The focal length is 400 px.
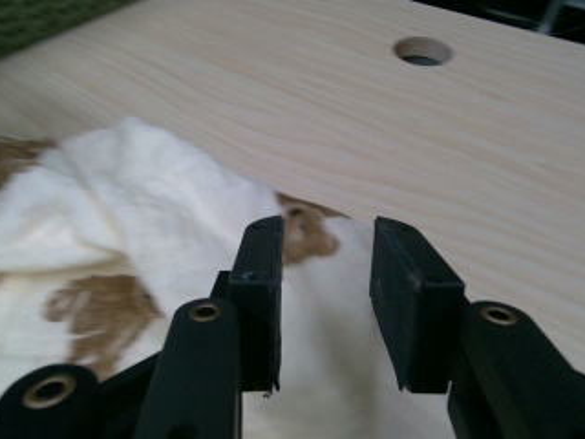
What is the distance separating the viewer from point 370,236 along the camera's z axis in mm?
215

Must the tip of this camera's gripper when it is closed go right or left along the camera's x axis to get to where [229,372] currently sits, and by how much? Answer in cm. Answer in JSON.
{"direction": "left", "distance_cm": 1.6}

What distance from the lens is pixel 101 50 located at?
0.346 m

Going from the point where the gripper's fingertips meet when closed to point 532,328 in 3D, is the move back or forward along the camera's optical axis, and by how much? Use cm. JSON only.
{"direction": "back", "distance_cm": 4.6}

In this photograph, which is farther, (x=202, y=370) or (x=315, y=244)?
(x=315, y=244)

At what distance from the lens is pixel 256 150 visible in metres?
0.260

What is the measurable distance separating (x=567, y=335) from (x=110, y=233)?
0.223 meters

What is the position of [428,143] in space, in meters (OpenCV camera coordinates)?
(0.089, -0.050, 0.260)

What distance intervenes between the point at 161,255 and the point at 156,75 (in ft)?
0.633

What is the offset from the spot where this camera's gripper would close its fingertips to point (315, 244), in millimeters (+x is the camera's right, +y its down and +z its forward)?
(5, 4, 98)

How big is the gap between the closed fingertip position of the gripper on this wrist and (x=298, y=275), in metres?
0.091

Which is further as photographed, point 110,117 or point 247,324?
point 110,117

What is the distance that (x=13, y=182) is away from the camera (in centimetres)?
22.2

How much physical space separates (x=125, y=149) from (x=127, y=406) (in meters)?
0.213

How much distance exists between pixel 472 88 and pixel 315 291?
0.208 m

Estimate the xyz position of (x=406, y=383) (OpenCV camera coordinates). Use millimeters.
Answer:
(23, 33, 79)

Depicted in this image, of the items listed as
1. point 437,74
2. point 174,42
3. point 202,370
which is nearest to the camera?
point 202,370

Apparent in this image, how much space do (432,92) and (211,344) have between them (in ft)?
0.937

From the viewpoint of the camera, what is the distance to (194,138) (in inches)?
10.60

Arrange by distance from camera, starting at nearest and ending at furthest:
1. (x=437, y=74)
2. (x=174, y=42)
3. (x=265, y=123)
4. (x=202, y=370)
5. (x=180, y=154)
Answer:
(x=202, y=370) < (x=180, y=154) < (x=265, y=123) < (x=437, y=74) < (x=174, y=42)

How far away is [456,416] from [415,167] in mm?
194

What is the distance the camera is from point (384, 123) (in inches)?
10.77

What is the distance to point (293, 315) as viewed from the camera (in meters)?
0.188

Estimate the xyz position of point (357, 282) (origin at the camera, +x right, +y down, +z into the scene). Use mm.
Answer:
(32, 31, 198)

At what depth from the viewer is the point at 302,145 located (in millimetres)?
261

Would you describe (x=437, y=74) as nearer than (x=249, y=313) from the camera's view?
No

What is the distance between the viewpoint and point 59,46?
351 millimetres
